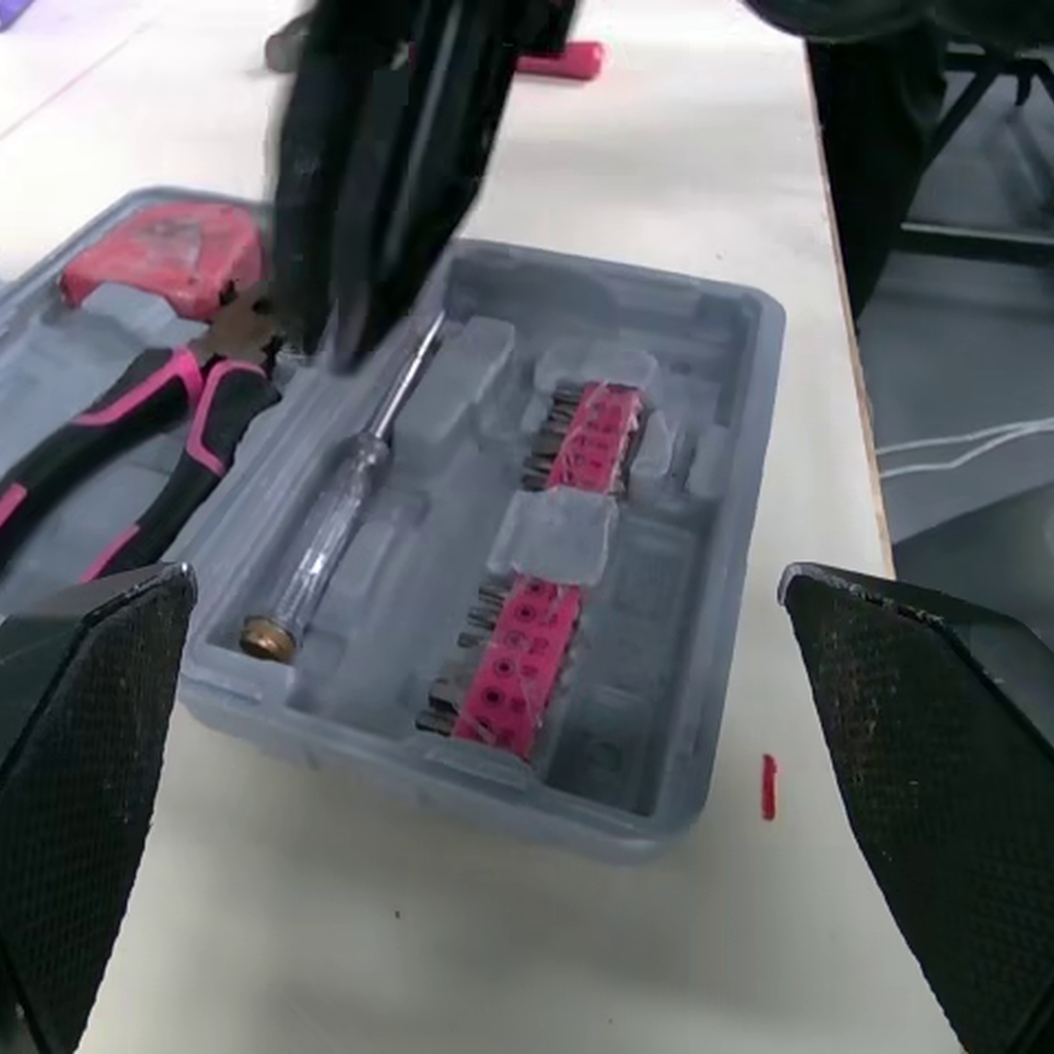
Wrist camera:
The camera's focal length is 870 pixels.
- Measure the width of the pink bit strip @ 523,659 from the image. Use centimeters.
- Roughly 1.7 centimeters
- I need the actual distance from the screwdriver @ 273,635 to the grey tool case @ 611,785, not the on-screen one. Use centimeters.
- Roughly 8.1 centimeters
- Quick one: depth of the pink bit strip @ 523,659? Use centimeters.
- Roughly 19.2 centimeters
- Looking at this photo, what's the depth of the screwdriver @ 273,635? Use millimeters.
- Roughly 200 millimeters
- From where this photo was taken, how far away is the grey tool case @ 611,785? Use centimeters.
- Roughly 17.7 centimeters
